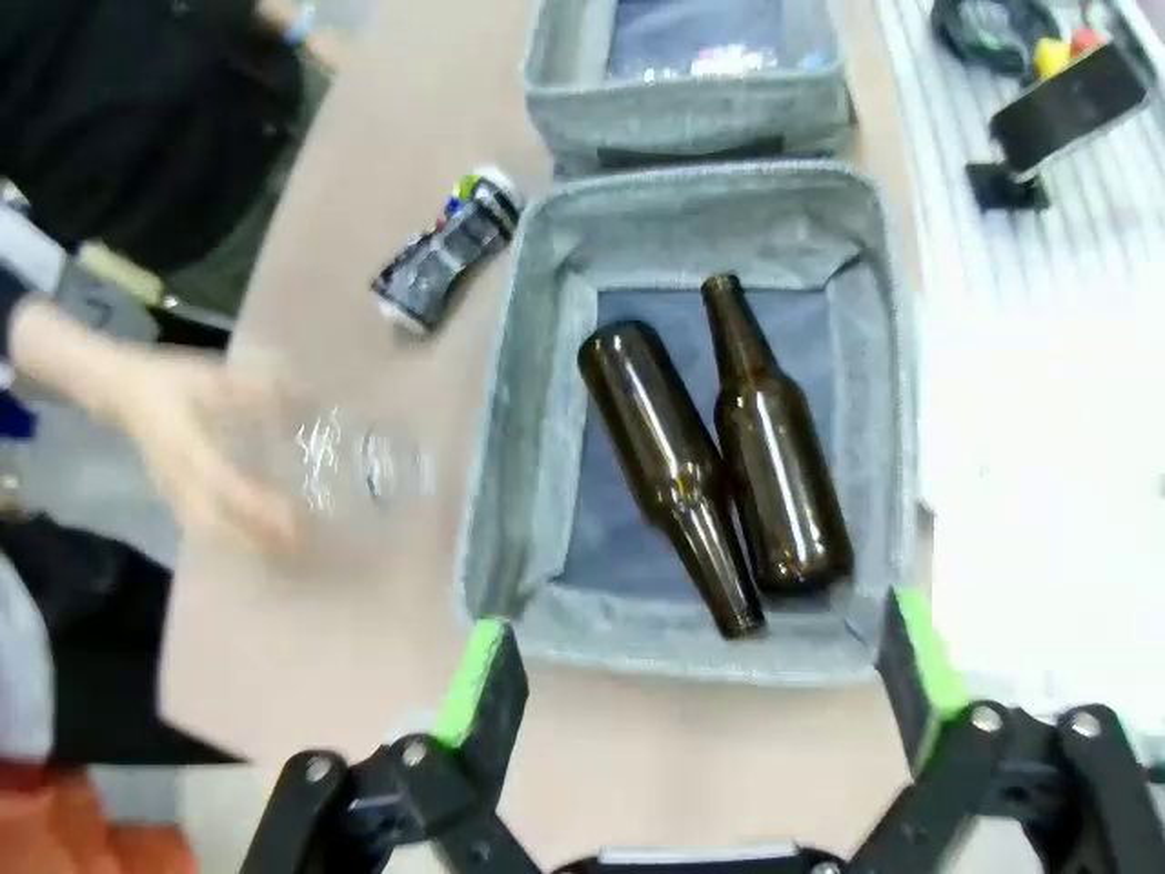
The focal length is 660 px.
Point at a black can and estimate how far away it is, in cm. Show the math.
Pixel: (443, 263)
Edge pixels: (391, 317), (510, 185)
Apparent size = √((510 - 391)² + (317 - 185)²) = 178 px
Real size ≈ 13.1 cm
Distance = focal length · real size / apparent size = 660 · 13.1 / 178 = 48.6 cm
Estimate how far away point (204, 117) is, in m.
0.572
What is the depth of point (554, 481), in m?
0.416
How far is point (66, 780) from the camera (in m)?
0.486
